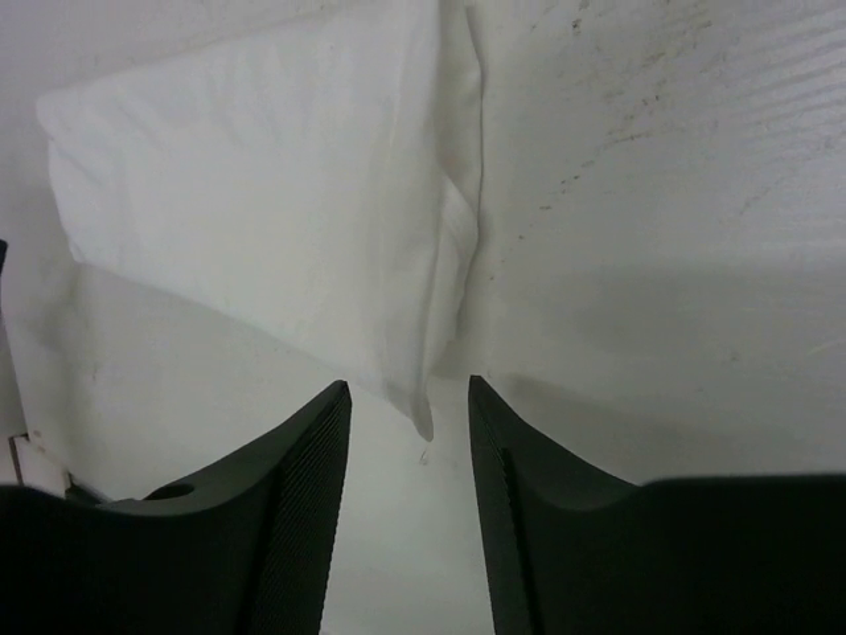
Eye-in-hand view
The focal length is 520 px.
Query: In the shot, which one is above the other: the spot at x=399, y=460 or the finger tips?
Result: the finger tips
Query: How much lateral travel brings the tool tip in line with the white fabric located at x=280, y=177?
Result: left by 5.9 centimetres
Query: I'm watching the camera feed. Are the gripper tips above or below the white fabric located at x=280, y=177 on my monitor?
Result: below
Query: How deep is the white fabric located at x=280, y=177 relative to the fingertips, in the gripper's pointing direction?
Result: approximately 11.8 centimetres
